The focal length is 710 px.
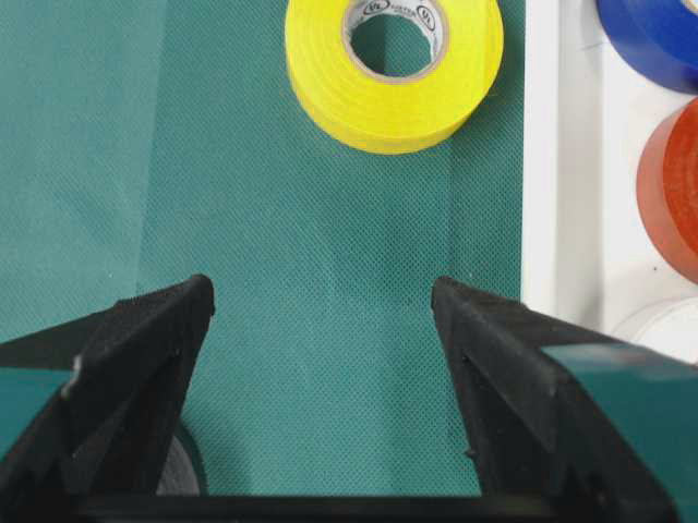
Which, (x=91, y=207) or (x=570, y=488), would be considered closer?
(x=570, y=488)

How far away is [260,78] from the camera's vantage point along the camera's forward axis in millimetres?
254

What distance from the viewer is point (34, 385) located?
8.8 centimetres

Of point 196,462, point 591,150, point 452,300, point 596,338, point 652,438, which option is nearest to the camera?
point 652,438

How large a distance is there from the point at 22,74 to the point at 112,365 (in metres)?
0.19

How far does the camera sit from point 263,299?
0.803 feet

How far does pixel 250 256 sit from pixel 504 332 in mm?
147

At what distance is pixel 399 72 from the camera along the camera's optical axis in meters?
0.26

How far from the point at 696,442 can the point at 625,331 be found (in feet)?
0.56

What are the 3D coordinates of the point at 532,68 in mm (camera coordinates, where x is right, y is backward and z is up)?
(57, -215, 62)

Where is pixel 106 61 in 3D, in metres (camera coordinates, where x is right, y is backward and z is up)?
(-0.085, -0.252, 0.075)

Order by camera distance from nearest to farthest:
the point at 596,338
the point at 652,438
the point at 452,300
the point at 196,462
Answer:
the point at 652,438 → the point at 596,338 → the point at 452,300 → the point at 196,462

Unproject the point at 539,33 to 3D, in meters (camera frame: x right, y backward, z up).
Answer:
(0.059, -0.216, 0.073)

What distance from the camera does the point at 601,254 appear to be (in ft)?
0.81

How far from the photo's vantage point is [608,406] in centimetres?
8.3

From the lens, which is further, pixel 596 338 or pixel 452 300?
pixel 452 300

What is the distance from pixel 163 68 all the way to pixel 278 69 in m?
0.04

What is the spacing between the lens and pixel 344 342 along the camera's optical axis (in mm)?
244

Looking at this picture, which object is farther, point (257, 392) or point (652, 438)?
point (257, 392)

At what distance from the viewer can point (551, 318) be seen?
11.9 cm

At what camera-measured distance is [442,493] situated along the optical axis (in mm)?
239

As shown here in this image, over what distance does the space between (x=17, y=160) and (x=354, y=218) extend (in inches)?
4.68

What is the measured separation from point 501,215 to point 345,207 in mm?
56
